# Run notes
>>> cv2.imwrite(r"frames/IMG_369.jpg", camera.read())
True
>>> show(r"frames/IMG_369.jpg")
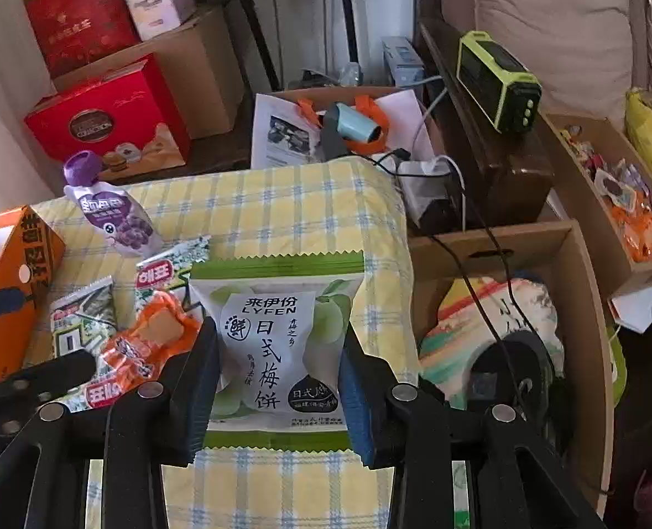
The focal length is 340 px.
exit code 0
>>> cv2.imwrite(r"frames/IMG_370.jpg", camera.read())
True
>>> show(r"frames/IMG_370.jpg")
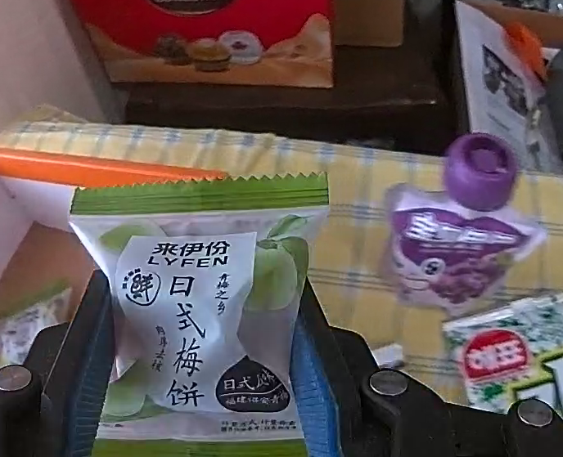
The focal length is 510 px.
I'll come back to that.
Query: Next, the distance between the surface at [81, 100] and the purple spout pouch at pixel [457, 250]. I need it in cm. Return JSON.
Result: {"result_cm": 46.4}
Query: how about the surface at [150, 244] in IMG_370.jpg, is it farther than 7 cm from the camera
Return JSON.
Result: {"result": true}
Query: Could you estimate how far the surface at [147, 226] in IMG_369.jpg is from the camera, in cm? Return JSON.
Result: {"result_cm": 26.4}
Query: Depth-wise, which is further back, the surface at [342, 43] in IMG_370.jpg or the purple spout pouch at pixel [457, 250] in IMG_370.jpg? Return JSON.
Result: {"result": "surface at [342, 43] in IMG_370.jpg"}
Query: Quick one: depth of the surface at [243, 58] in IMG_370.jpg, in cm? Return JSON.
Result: {"result_cm": 60.5}
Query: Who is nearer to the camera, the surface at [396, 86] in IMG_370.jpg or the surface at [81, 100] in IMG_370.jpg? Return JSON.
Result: {"result": "surface at [81, 100] in IMG_370.jpg"}
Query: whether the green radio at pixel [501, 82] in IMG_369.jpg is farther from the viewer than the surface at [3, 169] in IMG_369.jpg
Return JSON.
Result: {"result": false}
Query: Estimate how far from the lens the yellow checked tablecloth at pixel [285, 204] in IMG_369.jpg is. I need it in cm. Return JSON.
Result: {"result_cm": 31.0}
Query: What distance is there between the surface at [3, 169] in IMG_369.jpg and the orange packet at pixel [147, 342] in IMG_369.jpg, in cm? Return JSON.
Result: {"result_cm": 53.3}
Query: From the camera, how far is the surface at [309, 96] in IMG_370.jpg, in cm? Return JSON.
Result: {"result_cm": 62.8}
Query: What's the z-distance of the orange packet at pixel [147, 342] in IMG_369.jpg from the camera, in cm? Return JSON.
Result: {"result_cm": 21.2}
